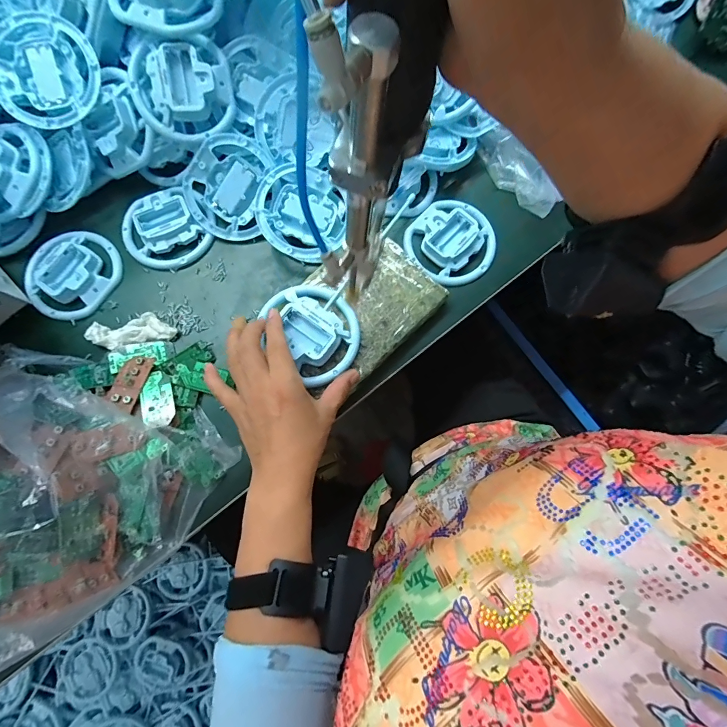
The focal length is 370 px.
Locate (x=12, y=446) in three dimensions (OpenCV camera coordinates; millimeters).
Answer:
(-289, 68, 308)

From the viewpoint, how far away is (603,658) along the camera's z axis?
0.14 metres

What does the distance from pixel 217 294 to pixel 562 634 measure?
413mm

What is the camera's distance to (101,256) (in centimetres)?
42.7

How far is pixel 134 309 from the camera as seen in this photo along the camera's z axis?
0.42 meters

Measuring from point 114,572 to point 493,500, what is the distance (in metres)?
0.36

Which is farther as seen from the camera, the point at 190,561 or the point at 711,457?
the point at 190,561

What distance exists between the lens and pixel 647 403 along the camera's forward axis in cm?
89.2

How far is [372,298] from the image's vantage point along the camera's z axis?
15.78 inches

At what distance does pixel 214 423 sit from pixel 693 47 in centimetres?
76.4

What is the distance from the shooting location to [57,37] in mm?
377

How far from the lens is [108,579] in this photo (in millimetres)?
358

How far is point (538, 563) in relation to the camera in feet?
0.59

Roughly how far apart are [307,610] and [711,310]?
0.33m

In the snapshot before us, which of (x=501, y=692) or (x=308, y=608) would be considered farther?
(x=308, y=608)

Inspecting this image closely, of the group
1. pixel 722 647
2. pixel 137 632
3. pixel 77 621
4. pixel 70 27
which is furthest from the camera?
pixel 137 632

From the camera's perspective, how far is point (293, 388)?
31.3 cm

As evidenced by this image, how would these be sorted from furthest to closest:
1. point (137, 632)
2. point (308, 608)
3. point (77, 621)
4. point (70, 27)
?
point (137, 632)
point (70, 27)
point (77, 621)
point (308, 608)

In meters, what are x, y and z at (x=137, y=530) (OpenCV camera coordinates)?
(-0.208, 0.154, 0.345)

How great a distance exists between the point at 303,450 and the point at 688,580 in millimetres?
242

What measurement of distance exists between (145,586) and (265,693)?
2.113ft

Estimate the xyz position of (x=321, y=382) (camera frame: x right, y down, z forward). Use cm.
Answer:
(-4.1, 1.9, 36.6)

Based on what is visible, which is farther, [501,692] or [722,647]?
[501,692]
